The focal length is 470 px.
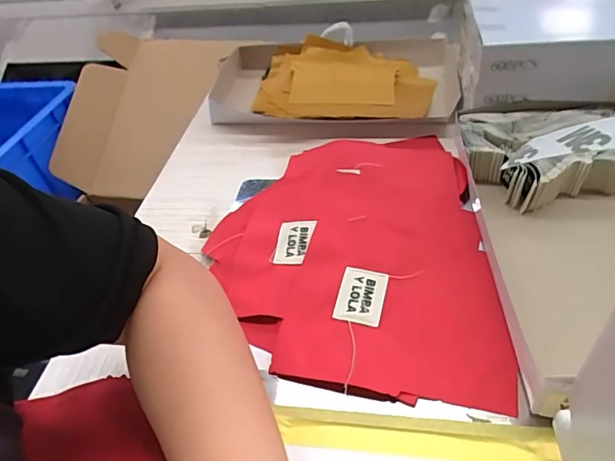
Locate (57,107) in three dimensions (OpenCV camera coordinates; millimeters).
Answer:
(-429, -211, 801)

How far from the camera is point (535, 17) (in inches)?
22.60

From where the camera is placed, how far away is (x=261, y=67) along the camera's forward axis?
27.96 inches

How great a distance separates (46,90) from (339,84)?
1.837 ft

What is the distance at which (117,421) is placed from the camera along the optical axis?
0.311m

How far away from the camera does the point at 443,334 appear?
338 mm

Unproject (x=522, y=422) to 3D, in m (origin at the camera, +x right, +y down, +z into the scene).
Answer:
(0.134, 0.119, 0.291)

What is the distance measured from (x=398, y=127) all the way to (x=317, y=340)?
329 mm

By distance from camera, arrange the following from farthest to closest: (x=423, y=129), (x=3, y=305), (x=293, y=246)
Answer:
(x=423, y=129)
(x=293, y=246)
(x=3, y=305)

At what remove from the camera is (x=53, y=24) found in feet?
3.709

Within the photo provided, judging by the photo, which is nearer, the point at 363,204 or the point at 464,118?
the point at 363,204

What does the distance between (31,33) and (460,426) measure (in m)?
1.321

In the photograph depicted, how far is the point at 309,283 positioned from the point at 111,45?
726 millimetres

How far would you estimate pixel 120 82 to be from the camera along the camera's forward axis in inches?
34.54

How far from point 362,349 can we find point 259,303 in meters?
0.088

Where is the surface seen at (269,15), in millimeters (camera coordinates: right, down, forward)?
(-90, -509, 1106)

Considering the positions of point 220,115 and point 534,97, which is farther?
point 220,115

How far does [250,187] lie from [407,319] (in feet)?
0.751

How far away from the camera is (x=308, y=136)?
1.929 feet

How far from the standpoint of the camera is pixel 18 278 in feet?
0.721

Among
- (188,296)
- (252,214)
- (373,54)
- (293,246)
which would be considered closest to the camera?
(188,296)

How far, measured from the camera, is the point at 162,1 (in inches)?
43.27

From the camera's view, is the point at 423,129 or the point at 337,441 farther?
the point at 423,129
